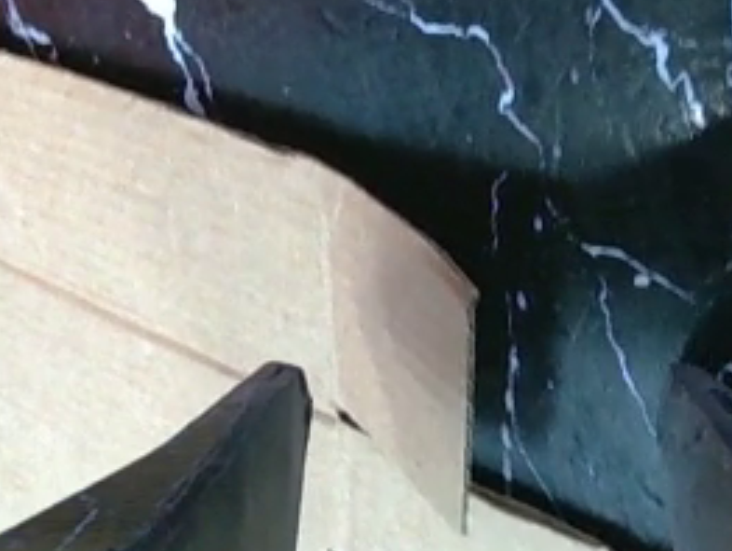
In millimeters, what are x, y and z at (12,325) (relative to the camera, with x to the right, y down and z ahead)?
(-76, 11, 248)

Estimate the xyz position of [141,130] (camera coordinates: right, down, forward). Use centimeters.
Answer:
(-3.8, -2.5, 19.5)

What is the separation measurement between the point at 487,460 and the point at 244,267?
5.4 cm

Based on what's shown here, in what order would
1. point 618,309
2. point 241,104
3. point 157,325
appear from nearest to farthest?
point 618,309
point 241,104
point 157,325

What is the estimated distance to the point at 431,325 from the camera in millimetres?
164

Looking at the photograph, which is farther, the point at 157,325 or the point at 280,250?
the point at 157,325

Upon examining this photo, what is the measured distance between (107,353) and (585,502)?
108 millimetres

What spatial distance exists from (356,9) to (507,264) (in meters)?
0.04

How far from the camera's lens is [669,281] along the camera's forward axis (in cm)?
14.4

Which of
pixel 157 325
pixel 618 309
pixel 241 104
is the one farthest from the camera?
pixel 157 325

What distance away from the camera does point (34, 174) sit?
22.1 cm

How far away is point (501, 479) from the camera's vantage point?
175mm

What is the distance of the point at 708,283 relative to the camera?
0.461 ft

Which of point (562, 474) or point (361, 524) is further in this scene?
point (361, 524)

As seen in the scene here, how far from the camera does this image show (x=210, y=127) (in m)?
0.18

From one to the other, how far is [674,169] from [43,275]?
14.4cm

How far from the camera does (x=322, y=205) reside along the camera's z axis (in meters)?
0.17

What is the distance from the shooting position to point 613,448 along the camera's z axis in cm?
15.9

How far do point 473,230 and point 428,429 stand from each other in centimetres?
3.4

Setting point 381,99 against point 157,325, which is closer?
point 381,99

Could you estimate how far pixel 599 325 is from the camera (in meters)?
0.15

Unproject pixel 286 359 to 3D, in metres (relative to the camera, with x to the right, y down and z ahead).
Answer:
(-0.013, 0.015, 0.195)

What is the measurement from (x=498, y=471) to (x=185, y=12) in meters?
0.09
